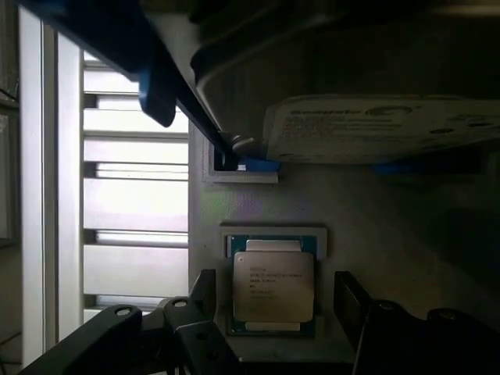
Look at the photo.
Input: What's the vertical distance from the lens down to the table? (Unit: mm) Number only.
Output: 173
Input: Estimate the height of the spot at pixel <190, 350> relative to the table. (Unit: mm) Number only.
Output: 101
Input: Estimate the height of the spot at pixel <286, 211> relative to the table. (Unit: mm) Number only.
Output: 0
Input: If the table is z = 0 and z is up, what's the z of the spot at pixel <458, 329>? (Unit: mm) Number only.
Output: 81
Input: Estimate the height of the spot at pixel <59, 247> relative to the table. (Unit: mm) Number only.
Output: 0
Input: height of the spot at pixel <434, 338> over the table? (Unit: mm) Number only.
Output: 81
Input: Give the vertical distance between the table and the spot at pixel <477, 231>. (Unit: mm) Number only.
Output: 17
